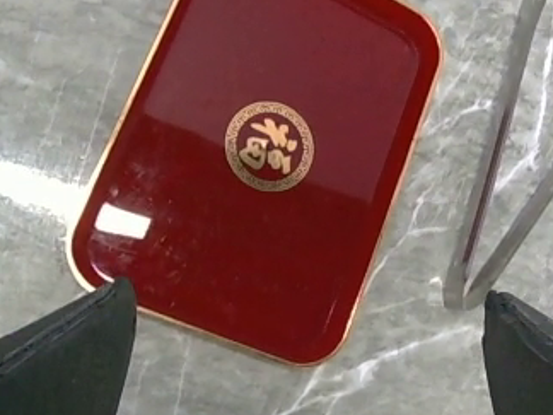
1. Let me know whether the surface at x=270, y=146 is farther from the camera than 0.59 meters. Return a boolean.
False
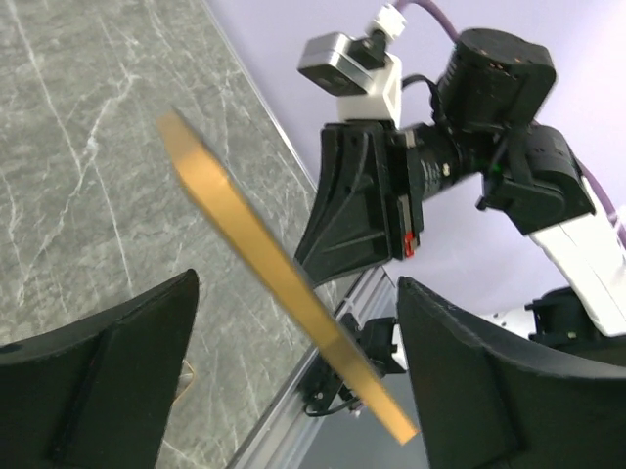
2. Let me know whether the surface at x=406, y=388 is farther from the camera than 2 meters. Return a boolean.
False
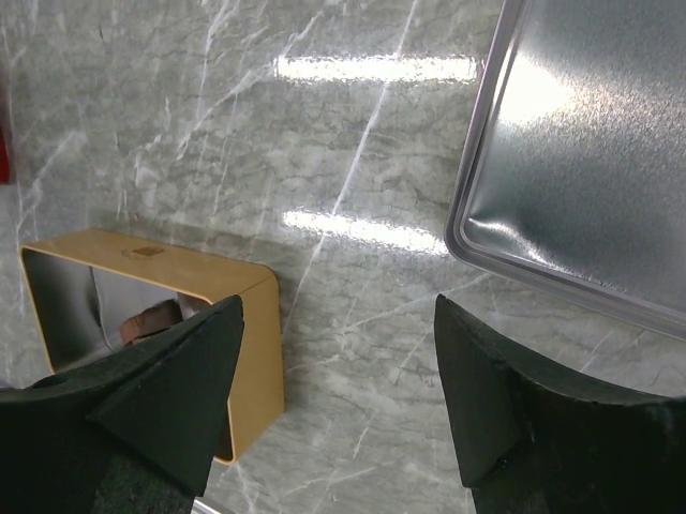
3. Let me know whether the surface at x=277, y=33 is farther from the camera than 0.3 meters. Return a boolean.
False
